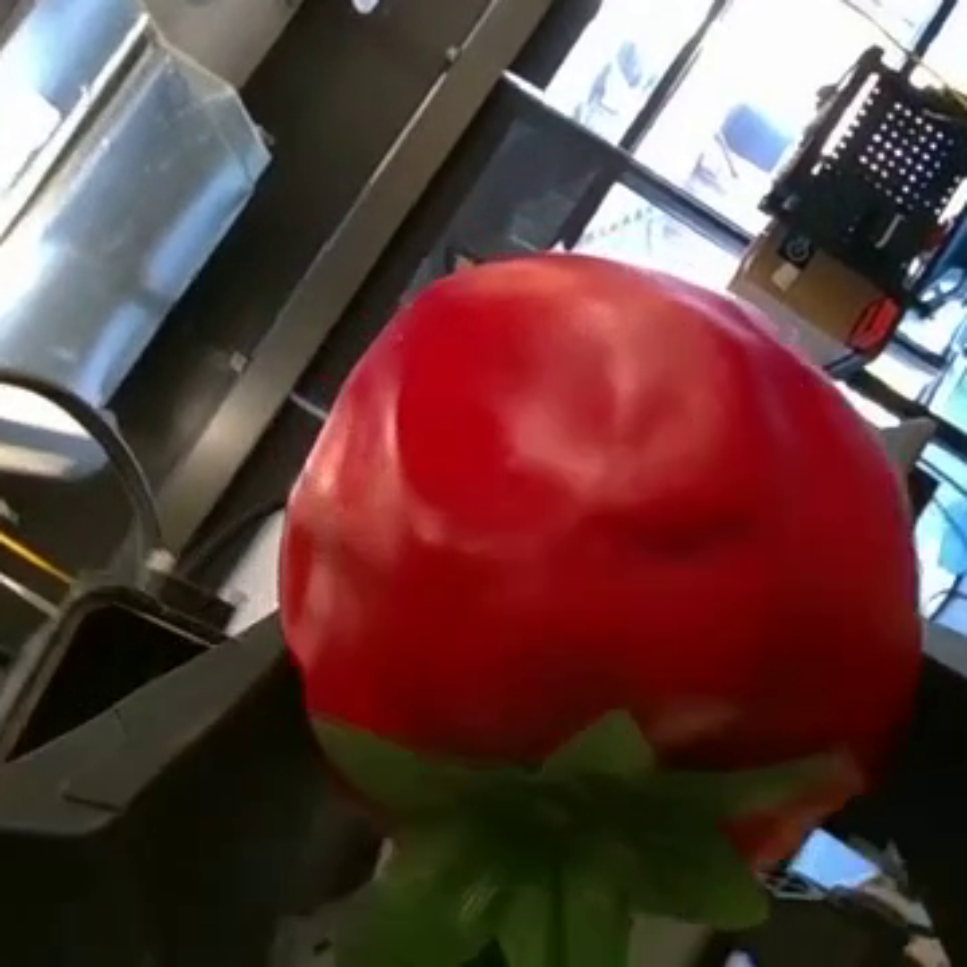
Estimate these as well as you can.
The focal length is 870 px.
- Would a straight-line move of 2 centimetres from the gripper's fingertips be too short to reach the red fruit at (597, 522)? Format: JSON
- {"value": true}
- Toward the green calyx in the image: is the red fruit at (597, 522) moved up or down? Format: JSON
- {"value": "down"}
